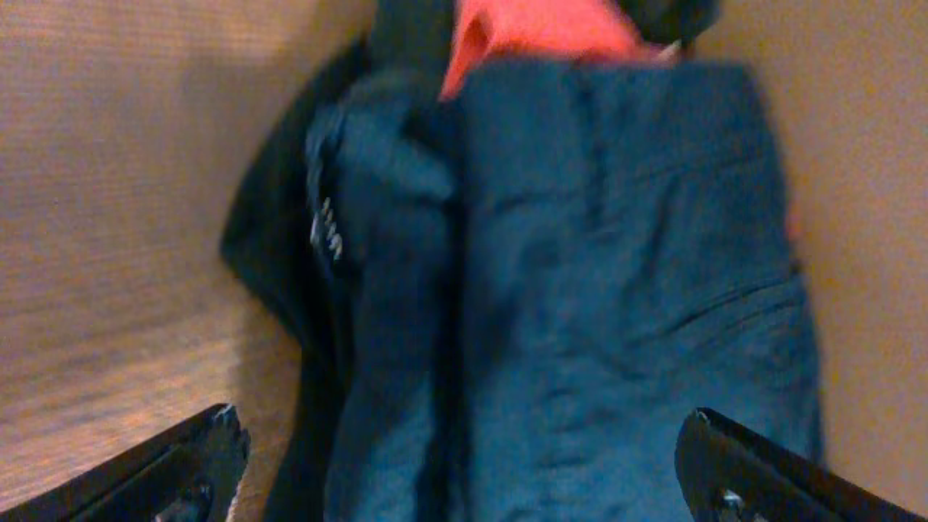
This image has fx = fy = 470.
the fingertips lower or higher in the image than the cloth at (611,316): lower
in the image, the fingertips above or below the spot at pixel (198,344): below
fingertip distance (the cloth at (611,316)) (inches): 2.9
